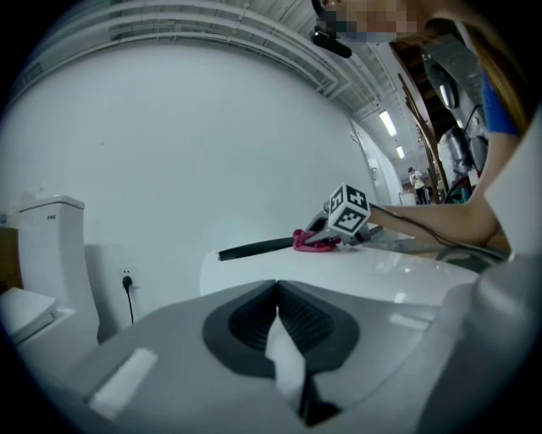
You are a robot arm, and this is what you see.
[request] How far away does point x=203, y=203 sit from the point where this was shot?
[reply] 52.6 centimeters.
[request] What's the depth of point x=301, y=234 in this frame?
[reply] 36.4 centimeters.
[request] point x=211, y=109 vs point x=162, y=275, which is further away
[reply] Point x=211, y=109.
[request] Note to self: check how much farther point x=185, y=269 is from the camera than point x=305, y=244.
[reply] 8.2 centimeters.
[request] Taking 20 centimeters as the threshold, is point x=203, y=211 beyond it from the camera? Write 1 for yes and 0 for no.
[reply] 1
